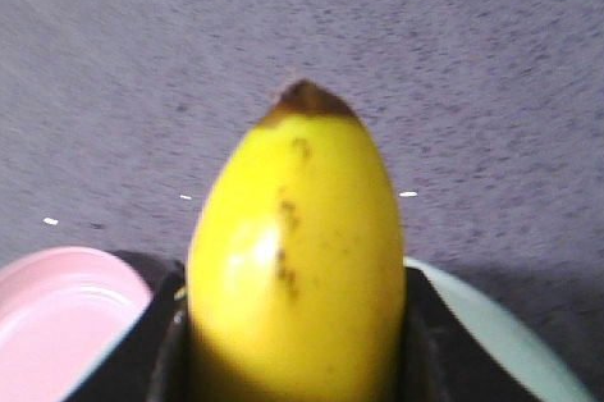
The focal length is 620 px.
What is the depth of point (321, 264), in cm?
8.2
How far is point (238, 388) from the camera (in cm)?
8.5
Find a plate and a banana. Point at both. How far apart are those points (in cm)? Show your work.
Plate: at (18, 343), depth ≈ 38.0 cm
Banana: at (294, 275), depth ≈ 8.1 cm
Gap in the image plane ≈ 18.6 cm
Depth gap = 38.0 - 8.1 = 29.9 cm
Total distance = √(gap in the image plane² + depth gap²) = √(18.6² + 29.9²) = 35.2 cm
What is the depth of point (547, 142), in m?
0.290
